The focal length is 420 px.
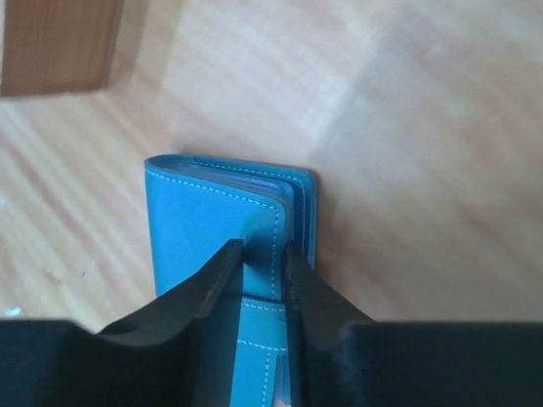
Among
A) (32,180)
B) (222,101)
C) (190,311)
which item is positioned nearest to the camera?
(190,311)

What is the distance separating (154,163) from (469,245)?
11.9cm

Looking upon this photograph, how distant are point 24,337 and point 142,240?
0.639 ft

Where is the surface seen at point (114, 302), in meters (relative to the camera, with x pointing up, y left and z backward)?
(-0.060, 0.095, -0.257)

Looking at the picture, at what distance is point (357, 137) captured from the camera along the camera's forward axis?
0.135 m

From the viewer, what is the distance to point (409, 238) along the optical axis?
134 mm

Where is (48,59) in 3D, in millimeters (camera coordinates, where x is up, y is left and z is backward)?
(59, 92, -172)

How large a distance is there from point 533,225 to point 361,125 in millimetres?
56

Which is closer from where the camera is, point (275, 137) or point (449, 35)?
point (449, 35)

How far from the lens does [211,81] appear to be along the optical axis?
0.164m

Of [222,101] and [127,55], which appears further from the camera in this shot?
[127,55]

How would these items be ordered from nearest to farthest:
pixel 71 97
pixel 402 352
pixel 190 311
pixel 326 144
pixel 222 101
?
pixel 402 352, pixel 190 311, pixel 326 144, pixel 222 101, pixel 71 97

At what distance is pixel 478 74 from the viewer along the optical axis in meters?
0.109

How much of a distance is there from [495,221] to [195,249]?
105 mm

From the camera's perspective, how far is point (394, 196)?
5.24 inches

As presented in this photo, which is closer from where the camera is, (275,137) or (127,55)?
(275,137)

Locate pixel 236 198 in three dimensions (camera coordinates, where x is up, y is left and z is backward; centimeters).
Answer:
(0.2, 1.2, -14.6)

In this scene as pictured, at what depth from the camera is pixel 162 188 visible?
0.165m

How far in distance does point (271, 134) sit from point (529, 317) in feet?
0.329

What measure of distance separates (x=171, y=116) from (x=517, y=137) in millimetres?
133

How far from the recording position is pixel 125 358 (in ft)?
0.147

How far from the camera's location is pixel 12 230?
1.049ft

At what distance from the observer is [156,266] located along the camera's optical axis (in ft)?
0.595
